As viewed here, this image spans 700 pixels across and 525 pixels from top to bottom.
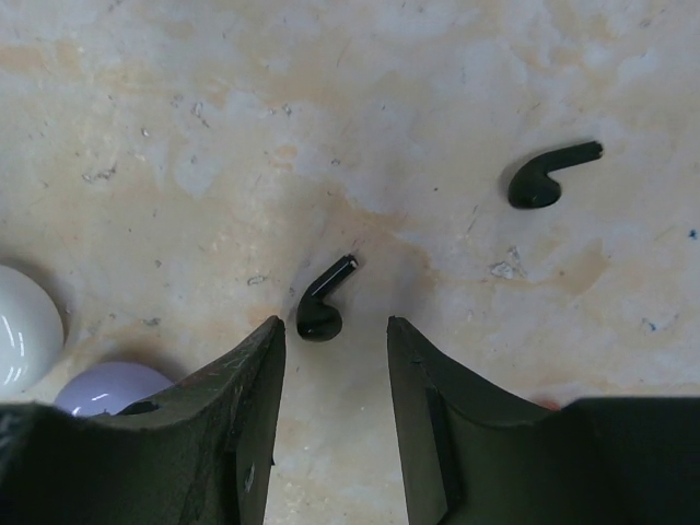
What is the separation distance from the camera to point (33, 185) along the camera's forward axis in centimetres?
14.3

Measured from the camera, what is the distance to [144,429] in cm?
4.3

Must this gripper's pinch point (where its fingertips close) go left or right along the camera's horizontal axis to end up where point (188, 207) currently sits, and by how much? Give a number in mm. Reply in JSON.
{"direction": "left", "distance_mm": 51}

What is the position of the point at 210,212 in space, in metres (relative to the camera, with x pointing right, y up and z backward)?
(-0.047, 0.018, -0.144)

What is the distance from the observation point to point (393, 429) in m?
0.167

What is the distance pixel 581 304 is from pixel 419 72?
97 millimetres

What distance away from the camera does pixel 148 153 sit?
139 mm

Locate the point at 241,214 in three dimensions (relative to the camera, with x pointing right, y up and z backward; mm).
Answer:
(-37, 17, -144)

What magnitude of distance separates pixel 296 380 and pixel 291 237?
0.180 feet

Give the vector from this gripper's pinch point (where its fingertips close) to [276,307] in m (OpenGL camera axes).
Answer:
(-0.023, 0.005, -0.005)

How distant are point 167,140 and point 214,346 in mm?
74

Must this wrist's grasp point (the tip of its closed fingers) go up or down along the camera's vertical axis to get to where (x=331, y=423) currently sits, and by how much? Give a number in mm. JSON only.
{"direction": "down", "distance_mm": 41}

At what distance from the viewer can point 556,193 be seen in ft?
0.421

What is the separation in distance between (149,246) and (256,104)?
0.201 ft

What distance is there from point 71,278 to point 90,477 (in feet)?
0.450

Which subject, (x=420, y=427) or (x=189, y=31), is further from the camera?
(x=189, y=31)

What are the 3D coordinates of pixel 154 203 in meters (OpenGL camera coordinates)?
(-0.066, 0.021, -0.144)

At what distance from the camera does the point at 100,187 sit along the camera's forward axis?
5.62 inches

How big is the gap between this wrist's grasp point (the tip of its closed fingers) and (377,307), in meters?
0.015

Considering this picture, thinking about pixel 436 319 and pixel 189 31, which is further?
pixel 436 319

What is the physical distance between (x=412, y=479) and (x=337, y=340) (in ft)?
0.216

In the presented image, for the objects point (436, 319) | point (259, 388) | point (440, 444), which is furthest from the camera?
point (436, 319)

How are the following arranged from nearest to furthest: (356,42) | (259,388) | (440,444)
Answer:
1. (440,444)
2. (259,388)
3. (356,42)

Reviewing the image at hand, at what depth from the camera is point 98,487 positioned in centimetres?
4.0

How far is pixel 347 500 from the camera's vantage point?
0.583 ft

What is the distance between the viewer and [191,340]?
158 mm

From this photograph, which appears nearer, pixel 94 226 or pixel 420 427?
pixel 420 427
